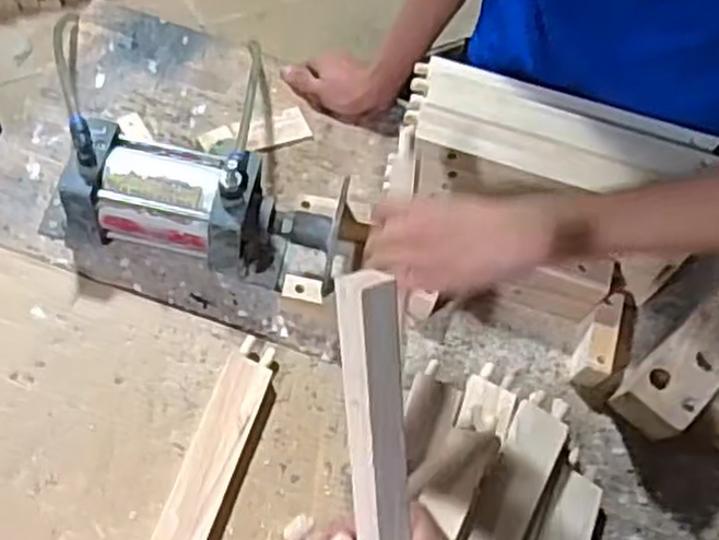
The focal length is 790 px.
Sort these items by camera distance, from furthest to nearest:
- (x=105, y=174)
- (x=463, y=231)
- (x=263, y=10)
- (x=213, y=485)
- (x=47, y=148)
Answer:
(x=263, y=10) > (x=47, y=148) > (x=105, y=174) > (x=213, y=485) > (x=463, y=231)

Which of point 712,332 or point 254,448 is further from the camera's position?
point 712,332

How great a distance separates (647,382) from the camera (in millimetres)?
773

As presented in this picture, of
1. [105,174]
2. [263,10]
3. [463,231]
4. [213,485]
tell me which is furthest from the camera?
[263,10]

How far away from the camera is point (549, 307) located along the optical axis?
87.8 cm

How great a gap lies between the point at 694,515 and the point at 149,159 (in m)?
0.624

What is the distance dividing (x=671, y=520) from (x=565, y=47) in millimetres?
488

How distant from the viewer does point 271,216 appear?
0.797 metres

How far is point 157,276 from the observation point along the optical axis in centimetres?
81.3

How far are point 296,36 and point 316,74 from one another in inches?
40.08

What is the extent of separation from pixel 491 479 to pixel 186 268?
372 mm

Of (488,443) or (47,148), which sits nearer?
(488,443)

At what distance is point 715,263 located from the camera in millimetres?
980

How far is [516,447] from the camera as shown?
725 mm

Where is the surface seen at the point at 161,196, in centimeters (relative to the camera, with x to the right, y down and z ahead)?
(-19.7, -7.3, 76.5)

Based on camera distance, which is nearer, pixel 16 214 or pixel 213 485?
pixel 213 485

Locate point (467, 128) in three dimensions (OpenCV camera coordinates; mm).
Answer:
(99, -135, 803)

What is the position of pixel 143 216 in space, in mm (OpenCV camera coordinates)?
(-213, -52, 756)

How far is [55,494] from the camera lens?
2.198 ft

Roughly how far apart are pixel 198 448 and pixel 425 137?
1.224 ft

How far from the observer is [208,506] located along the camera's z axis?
2.215ft

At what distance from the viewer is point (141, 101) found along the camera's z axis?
36.53 inches

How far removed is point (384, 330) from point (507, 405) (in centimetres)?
45.0
